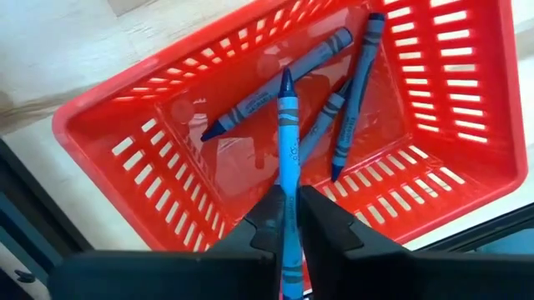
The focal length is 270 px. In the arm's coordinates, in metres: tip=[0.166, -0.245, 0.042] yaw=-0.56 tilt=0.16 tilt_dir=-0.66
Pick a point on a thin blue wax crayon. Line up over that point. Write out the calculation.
Thin blue wax crayon: pixel (287, 158)
Where the gripper would land: (272, 153)
Error right in the picture ≈ -0.003 m
Error up in the picture ≈ 0.018 m
Picture right, in the arm's axes = (cos(yaw), sin(yaw)) = (cos(-0.56), sin(-0.56)) = (0.847, -0.531)
Picture up, in the arm's axes = (-sin(yaw), cos(yaw)) = (0.531, 0.847)
Move = error right × picture right + error up × picture up = -0.003 × (0.847, -0.531) + 0.018 × (0.531, 0.847) = (0.007, 0.017) m
Target = tip + move = (0.166, -0.245) + (0.007, 0.017) = (0.173, -0.228) m
Length of the move = √(0.007² + 0.017²) = 0.018 m
Lined up to begin with (within 0.02 m)? 0.018 < 0.02, so yes
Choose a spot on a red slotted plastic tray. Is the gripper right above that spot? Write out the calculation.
Red slotted plastic tray: pixel (434, 75)
Where the gripper would land: (272, 153)
Error right in the picture ≈ 0.073 m
Error up in the picture ≈ 0.045 m
Picture right, in the arm's axes = (cos(yaw), sin(yaw)) = (cos(-0.56), sin(-0.56)) = (0.847, -0.531)
Picture up, in the arm's axes = (-sin(yaw), cos(yaw)) = (0.531, 0.847)
Move = error right × picture right + error up × picture up = 0.073 × (0.847, -0.531) + 0.045 × (0.531, 0.847) = (0.086, -0.001) m
Target = tip + move = (0.166, -0.245) + (0.086, -0.001) = (0.252, -0.246) m
Length of the move = √(0.086² + (-0.001)²) = 0.086 m
Lined up (within 0.02 m)? 0.086 ≥ 0.02, so no
